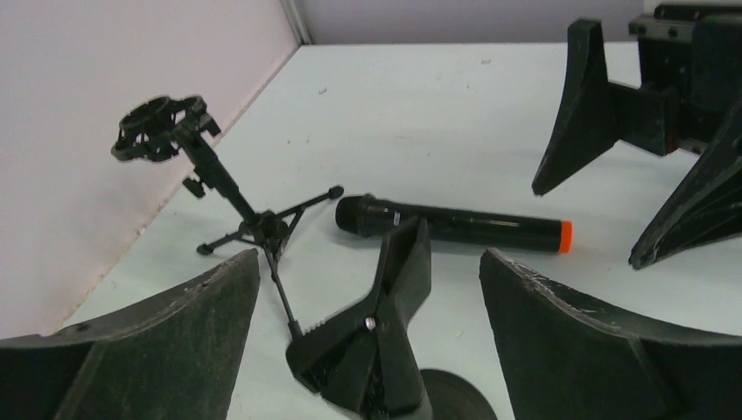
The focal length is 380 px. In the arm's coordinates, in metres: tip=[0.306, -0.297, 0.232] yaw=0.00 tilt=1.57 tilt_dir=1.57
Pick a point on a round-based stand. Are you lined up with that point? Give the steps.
Round-based stand: pixel (459, 402)
Where the gripper would land if lowered straight down: (433, 395)
Error right in the picture ≈ 0.020 m
Error up in the picture ≈ -0.006 m
Picture right, in the arm's axes = (cos(yaw), sin(yaw)) = (cos(0.00), sin(0.00)) = (1.000, 0.000)
Picture up, in the arm's axes = (-sin(yaw), cos(yaw)) = (0.000, 1.000)
Move = error right * picture right + error up * picture up = 0.020 * (1.000, 0.000) + (-0.006) * (0.000, 1.000) = (0.020, -0.006) m
Target = tip + move = (0.306, -0.297) + (0.020, -0.006) = (0.326, -0.303) m
Length of the move = sqrt(0.020^2 + (-0.006)^2) = 0.021 m
Lined up (within 0.02 m)? 0.021 >= 0.02, so no
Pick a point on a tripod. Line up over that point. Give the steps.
Tripod: pixel (153, 143)
Where the gripper would land if lowered straight down: (433, 395)
Error right in the picture ≈ -0.203 m
Error up in the picture ≈ 0.174 m
Picture right, in the arm's axes = (cos(yaw), sin(yaw)) = (cos(0.00), sin(0.00)) = (1.000, 0.000)
Picture up, in the arm's axes = (-sin(yaw), cos(yaw)) = (0.000, 1.000)
Move = error right * picture right + error up * picture up = -0.203 * (1.000, 0.000) + 0.174 * (0.000, 1.000) = (-0.203, 0.174) m
Target = tip + move = (0.306, -0.297) + (-0.203, 0.174) = (0.103, -0.123) m
Length of the move = sqrt((-0.203)^2 + 0.174^2) = 0.267 m
Already lined up (within 0.02 m)? 0.267 >= 0.02, so no
